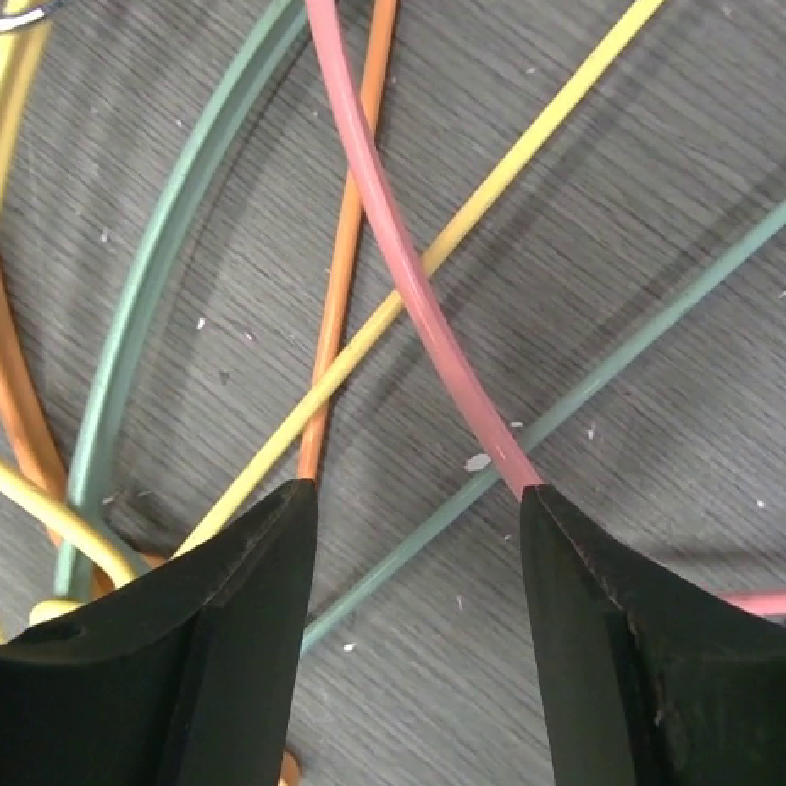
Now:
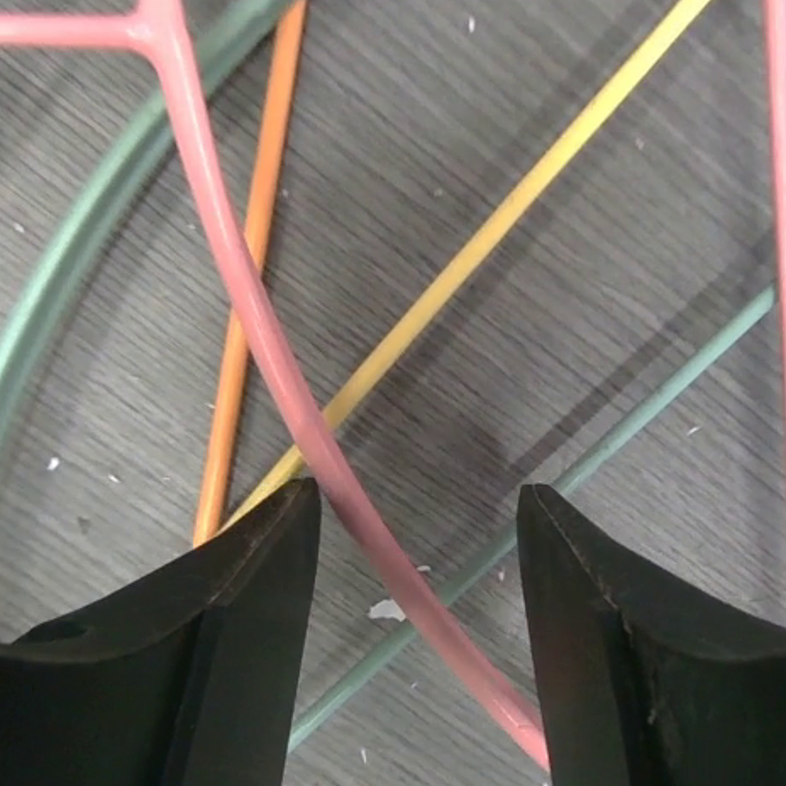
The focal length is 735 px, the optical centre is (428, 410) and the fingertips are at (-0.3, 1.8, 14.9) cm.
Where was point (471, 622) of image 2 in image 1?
[560, 477]
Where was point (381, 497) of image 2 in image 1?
[477, 355]
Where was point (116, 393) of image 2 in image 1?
[251, 261]
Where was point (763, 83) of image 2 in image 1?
out of view
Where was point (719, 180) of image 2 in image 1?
out of view
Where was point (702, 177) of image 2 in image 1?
out of view
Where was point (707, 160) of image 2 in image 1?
out of view
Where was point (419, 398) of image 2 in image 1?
[513, 263]
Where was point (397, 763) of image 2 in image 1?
[490, 612]
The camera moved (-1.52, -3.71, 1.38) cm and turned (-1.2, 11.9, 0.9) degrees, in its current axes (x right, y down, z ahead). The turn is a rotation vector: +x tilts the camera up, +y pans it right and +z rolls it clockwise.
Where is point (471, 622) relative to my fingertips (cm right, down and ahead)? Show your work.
In image 1: (560, 477)
Lens distortion: small
Without the rotation = (560, 477) rotated by (1.2, -11.9, -0.9) degrees = (407, 460)
Parallax in y = 460 - 622 = -162 px
Pixels from centre = 460 - 410 = 50 px
Depth = (focal length * move down - pixels from centre * move ahead) / parallax = (735 * (-3.71) - 50 * 1.38) / (-162) = (-2726.85 - 69) / (-162) = -2795.85 / (-162) = 17.3 cm
Right of the camera = (x - centre x) * depth / focal length = (471 - 428) * 17.3 / 735 = 1.0 cm
Down from the camera = (y - centre y) * depth / focal length = (622 - 410) * 17.3 / 735 = 5.0 cm
From the fingertips = (right, down, depth) - fingertips = (1.0, 5.0, 17.3) - (-0.3, 1.8, 14.9) = (1.3, 3.2, 2.4) cm
Between the fingers? no
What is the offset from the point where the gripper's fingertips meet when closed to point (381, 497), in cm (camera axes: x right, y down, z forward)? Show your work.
In image 1: (477, 355)
Lens distortion: small
Without the rotation = (477, 355) rotated by (1.2, -11.9, -0.9) degrees = (323, 339)
Parallax in y = 339 - 497 = -158 px
Pixels from centre = 339 - 410 = -71 px
Depth = (focal length * move down - pixels from centre * move ahead) / parallax = (735 * (-3.71) - (-71) * 1.38) / (-158) = (-2726.85 - (-97.98)) / (-158) = -2628.87 / (-158) = 16.6 cm
Right of the camera = (x - centre x) * depth / focal length = (381 - 428) * 16.6 / 735 = -1.1 cm
Down from the camera = (y - centre y) * depth / focal length = (497 - 410) * 16.6 / 735 = 2.0 cm
From the fingertips = (right, down, depth) - fingertips = (-1.1, 2.0, 16.6) - (-0.3, 1.8, 14.9) = (-0.8, 0.2, 1.7) cm
Between the fingers? maybe
